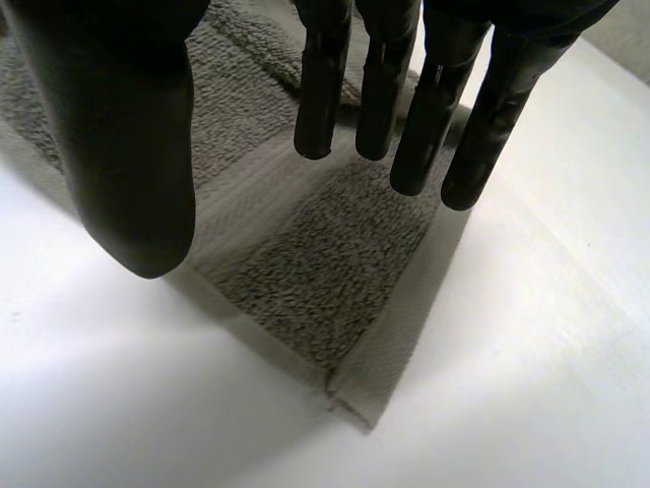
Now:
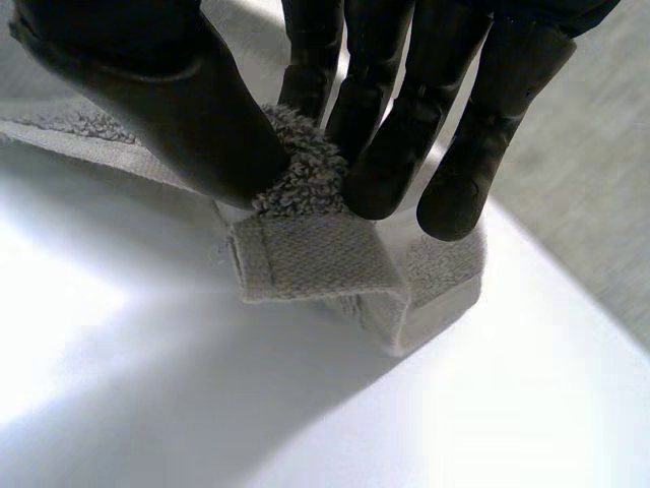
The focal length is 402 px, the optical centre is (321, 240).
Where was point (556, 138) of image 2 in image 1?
out of view
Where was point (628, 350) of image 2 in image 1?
out of view
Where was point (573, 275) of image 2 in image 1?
out of view
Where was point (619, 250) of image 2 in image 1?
out of view
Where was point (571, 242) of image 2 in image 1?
out of view
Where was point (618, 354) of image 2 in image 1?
out of view
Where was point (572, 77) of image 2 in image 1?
out of view
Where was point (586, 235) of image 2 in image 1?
out of view
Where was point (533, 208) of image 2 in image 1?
out of view
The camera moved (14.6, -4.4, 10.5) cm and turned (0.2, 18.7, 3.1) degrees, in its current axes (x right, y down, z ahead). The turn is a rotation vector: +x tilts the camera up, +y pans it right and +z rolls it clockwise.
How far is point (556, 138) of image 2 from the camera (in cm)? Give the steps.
Same point in image 1: out of view, so can't triangulate
Depth by eye: about 51.8 cm
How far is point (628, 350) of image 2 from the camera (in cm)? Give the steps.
Same point in image 1: out of view, so can't triangulate
Depth by eye: about 47.3 cm
